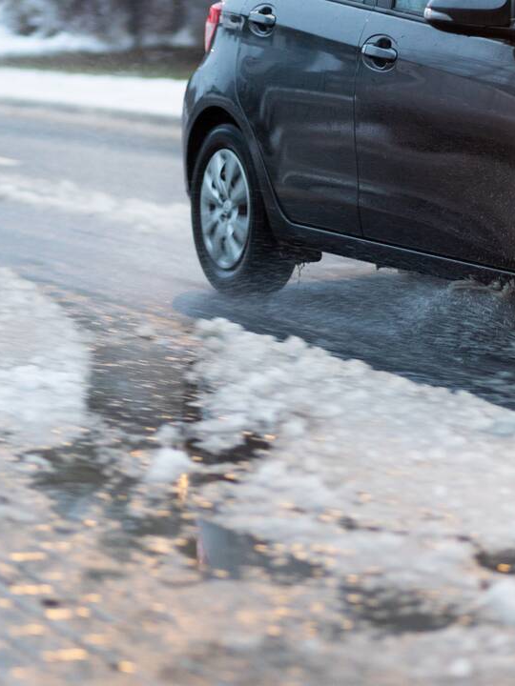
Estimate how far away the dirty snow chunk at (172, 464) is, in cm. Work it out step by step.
Edge pixels: (148, 464), (194, 464)
Actual size ≈ 11.9 cm
Size in pixels = 194 - 148 = 46 px
Focal length ≈ 1840 px
Distance = focal length * actual size / size in pixels = 1840 * 11.9 / 46 = 476.0 cm
